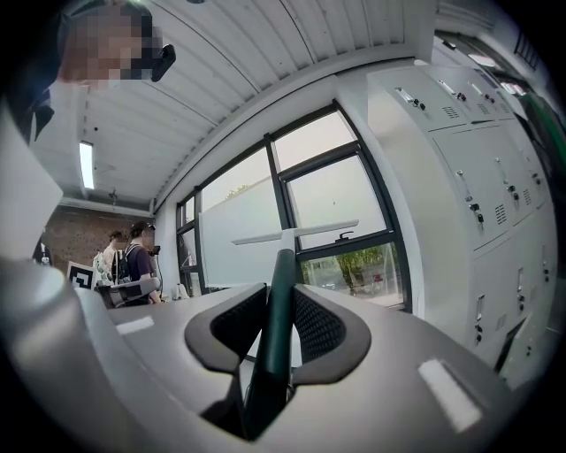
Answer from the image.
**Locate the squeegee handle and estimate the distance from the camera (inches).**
x=278, y=319, 3.4 inches

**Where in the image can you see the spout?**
spout not found

